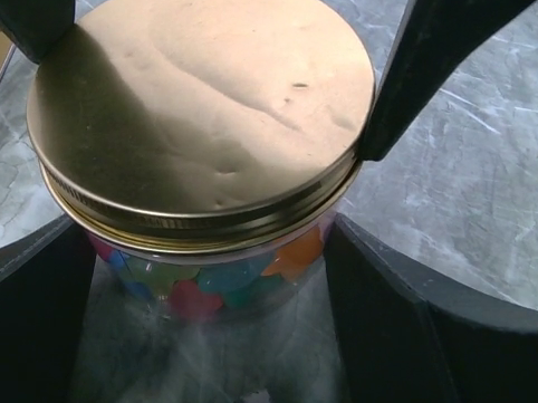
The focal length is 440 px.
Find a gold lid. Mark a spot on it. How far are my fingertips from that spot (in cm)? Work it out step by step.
Where the fingertips would meet: at (213, 221), depth ≈ 14.9 cm
Gold lid: at (199, 111), depth ≈ 9.4 cm
Forward = object depth - fingertip depth = 9.4 - 14.9 = -5.5 cm
Right of the fingertips ≈ -0.1 cm
Down from the fingertips ≈ -3.0 cm
Straight-line distance = √(forward² + right² + down²) = √((-5.5)² + (-0.1)² + (-3.0)²) = 6.3 cm
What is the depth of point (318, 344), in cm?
13.3
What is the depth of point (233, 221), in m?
0.081
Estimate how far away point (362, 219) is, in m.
0.158
